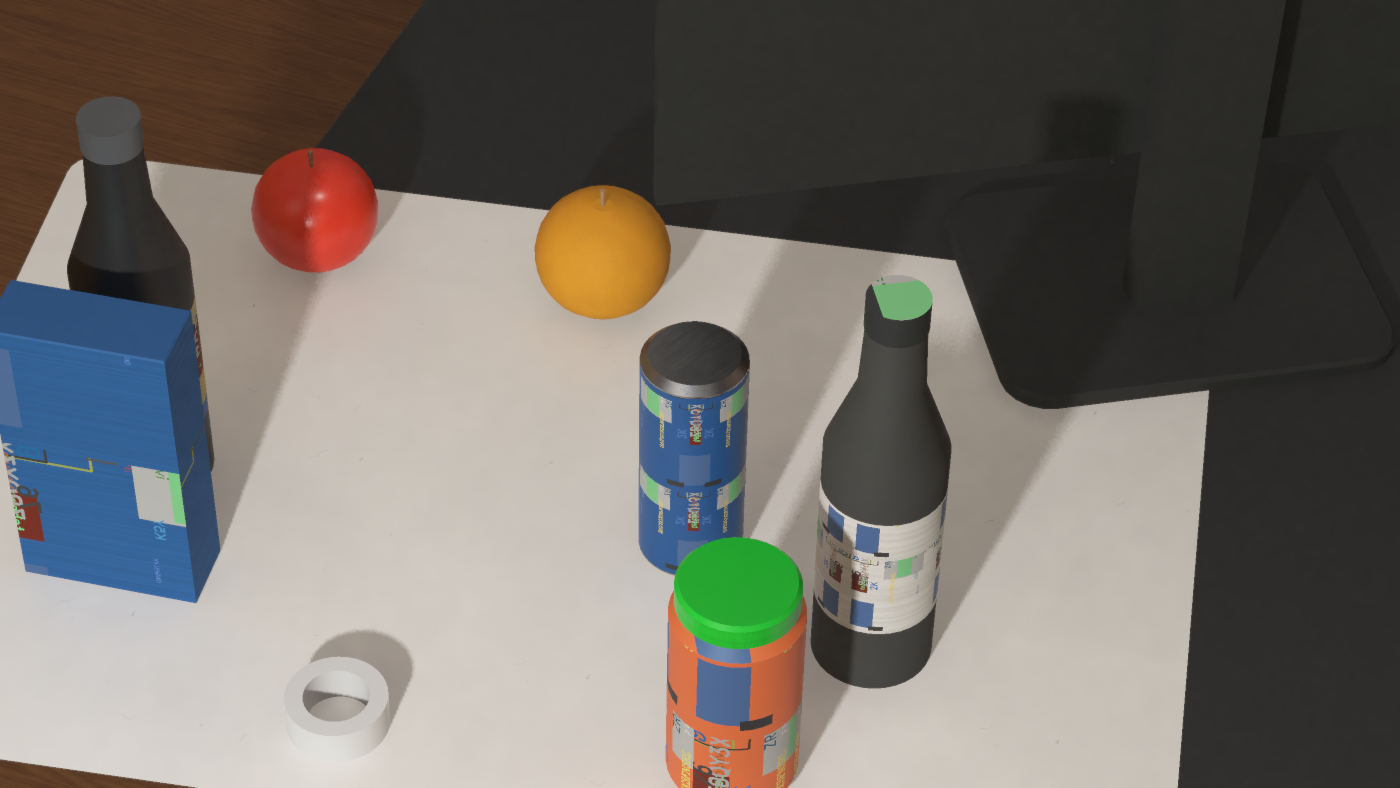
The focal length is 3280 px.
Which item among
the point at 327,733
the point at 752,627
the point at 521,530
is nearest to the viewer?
the point at 752,627

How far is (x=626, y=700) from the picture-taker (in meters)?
1.589

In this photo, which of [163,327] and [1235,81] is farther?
[1235,81]

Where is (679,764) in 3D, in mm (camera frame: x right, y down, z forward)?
(-10, 173, 1531)

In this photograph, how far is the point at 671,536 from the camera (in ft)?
5.330

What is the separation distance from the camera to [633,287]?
174.7 centimetres

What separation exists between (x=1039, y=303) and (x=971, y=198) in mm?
93

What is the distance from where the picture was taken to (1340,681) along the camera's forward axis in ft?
5.272

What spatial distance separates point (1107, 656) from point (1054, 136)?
0.924 feet

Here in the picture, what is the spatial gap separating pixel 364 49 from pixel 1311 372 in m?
1.369

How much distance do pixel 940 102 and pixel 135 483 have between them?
0.452 m

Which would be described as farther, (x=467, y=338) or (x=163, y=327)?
(x=467, y=338)

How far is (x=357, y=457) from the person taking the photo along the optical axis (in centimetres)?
170.5

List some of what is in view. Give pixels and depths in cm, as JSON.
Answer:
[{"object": "can", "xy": [691, 440], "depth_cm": 157.5}]

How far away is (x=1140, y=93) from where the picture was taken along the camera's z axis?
67.04 inches

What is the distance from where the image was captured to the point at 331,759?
155.7 centimetres

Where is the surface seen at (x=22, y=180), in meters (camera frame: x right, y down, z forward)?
(-0.578, -0.182, 2.797)

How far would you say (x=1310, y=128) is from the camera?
1.743m
